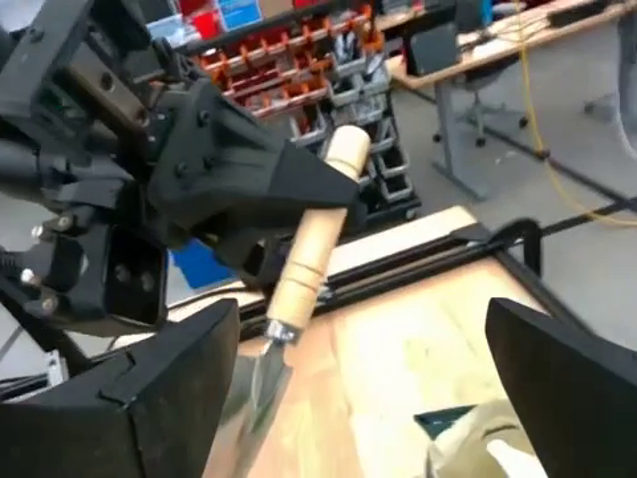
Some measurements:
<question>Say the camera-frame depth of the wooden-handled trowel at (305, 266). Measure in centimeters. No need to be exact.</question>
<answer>about 17 centimeters</answer>
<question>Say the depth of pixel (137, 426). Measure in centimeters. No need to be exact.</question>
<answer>about 6 centimeters</answer>
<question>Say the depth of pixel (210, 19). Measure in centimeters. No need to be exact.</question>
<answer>about 202 centimeters</answer>
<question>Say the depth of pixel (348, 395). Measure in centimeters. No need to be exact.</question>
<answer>about 57 centimeters</answer>
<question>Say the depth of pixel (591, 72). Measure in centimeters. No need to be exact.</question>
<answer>about 365 centimeters</answer>
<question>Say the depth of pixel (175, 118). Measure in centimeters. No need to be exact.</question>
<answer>about 17 centimeters</answer>
